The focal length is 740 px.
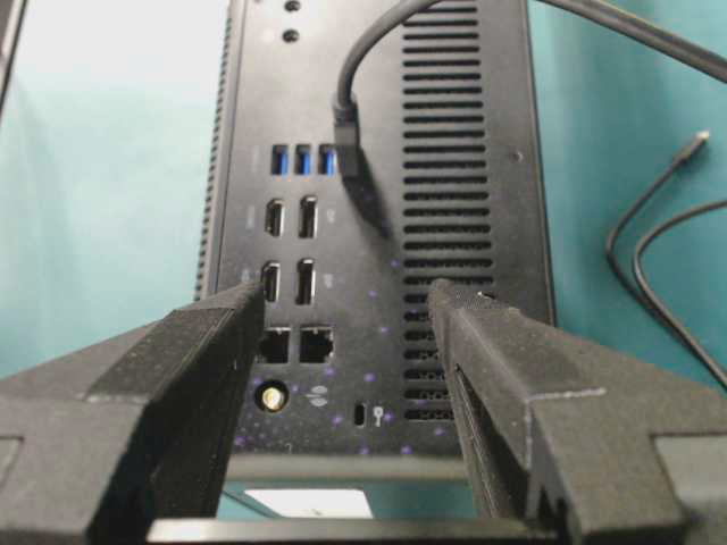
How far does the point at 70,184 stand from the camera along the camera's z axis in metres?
0.480

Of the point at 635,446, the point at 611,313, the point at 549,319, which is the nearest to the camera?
the point at 635,446

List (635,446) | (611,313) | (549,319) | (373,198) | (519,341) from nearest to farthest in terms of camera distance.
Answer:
(635,446) → (519,341) → (549,319) → (373,198) → (611,313)

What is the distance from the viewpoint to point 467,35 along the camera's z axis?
28.2 centimetres

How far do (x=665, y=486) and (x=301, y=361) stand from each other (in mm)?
171

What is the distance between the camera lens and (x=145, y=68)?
0.509 metres

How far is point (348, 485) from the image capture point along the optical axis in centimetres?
23.0

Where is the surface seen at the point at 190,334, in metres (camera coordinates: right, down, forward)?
(-0.026, 0.008, 0.112)

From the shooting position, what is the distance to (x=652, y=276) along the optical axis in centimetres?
44.1

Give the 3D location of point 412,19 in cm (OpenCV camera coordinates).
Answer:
(2.1, -10.2, 28.5)

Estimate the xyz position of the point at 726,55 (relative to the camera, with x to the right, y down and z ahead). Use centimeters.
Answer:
(24.6, -15.4, 49.4)

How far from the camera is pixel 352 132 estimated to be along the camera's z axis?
0.773 ft

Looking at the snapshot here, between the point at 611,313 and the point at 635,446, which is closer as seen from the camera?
the point at 635,446

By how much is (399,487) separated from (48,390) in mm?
164

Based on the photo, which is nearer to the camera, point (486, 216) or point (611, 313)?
point (486, 216)

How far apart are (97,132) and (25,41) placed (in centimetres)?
10.2

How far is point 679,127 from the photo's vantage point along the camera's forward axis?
0.479m

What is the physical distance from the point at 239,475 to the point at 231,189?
98 millimetres

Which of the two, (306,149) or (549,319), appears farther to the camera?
(306,149)

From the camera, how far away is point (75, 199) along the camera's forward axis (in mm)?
476

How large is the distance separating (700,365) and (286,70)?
0.288 meters

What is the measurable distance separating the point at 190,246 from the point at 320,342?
241mm

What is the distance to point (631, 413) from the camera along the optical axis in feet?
0.268
